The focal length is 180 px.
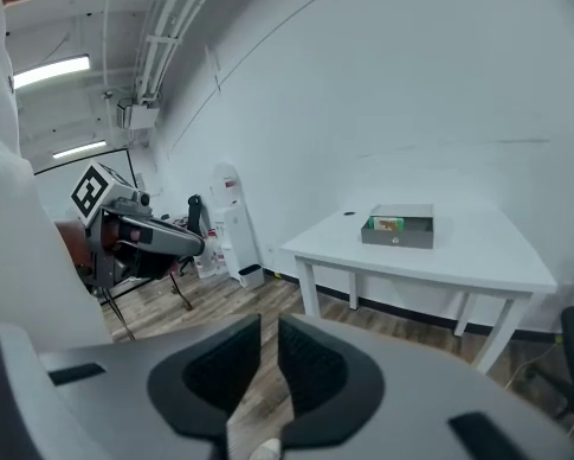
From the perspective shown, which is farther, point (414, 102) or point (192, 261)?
point (192, 261)

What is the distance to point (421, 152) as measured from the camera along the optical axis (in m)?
0.721

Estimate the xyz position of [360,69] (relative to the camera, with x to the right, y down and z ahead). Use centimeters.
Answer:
(41.1, -84.0, 72.7)

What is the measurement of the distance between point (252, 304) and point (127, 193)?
4.951 ft

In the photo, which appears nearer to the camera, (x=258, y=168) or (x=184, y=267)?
(x=258, y=168)

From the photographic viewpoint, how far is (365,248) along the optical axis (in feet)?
1.908

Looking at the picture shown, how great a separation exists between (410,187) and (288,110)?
2.995 feet

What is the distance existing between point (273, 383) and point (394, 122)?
4.907ft

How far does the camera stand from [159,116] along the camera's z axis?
9.261 feet

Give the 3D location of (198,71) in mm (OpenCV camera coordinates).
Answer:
(-1012, -1901, 1541)

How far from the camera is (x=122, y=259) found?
0.596 ft

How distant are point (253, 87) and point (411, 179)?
131.9 cm

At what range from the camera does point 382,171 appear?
885 millimetres

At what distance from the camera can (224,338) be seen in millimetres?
73

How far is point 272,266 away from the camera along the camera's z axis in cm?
184.9

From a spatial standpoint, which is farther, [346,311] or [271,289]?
[271,289]

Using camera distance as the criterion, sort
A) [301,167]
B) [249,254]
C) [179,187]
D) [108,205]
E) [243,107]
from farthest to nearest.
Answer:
[179,187], [249,254], [243,107], [301,167], [108,205]

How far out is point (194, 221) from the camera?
8.447ft

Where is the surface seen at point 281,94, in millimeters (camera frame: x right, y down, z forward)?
(-22, -960, 1084)

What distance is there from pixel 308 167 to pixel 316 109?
0.378m

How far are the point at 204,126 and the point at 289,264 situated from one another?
1.888 m

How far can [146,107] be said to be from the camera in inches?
79.57

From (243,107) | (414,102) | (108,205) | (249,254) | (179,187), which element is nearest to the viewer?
(108,205)
